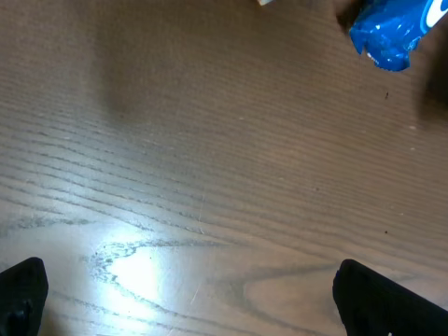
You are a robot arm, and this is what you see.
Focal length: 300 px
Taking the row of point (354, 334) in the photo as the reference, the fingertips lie above it.
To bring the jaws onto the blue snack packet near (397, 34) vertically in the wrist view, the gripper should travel 6.6 cm up.
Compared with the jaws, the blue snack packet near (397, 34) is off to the right.
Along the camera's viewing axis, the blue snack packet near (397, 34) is 18.3 cm out.
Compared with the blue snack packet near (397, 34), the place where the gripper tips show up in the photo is lower.
